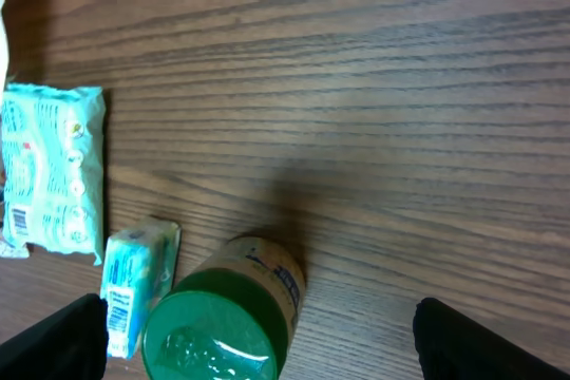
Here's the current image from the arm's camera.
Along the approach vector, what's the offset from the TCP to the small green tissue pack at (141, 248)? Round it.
9 cm

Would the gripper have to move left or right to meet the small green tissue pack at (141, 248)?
left

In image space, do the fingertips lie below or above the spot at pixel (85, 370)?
above

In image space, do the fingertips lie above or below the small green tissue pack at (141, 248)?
below

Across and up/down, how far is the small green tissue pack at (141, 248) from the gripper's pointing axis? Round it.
left by 7 cm / down by 4 cm

